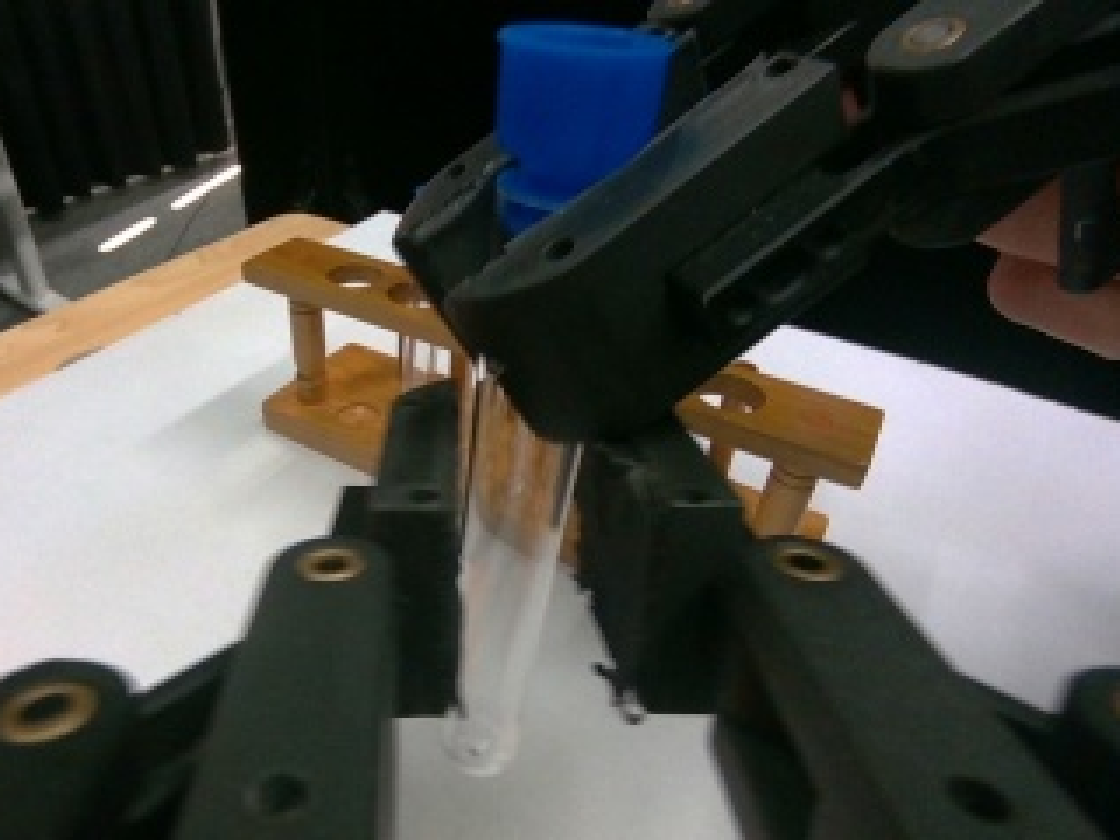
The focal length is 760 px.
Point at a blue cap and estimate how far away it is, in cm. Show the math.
Position in the image: (582, 71)
Edge pixels: (500, 125), (654, 133)
Span in the image = √((654 − 500)² + (133 − 125)²) = 154 px
True span ≈ 1.6 cm
Depth = focal length × true span ÷ span in the image = 760 × 1.6 ÷ 154 = 7.9 cm
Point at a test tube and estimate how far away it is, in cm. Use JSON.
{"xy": [519, 467], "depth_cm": 8.4}
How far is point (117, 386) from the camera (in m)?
0.387
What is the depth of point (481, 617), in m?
0.093
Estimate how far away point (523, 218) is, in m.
0.082
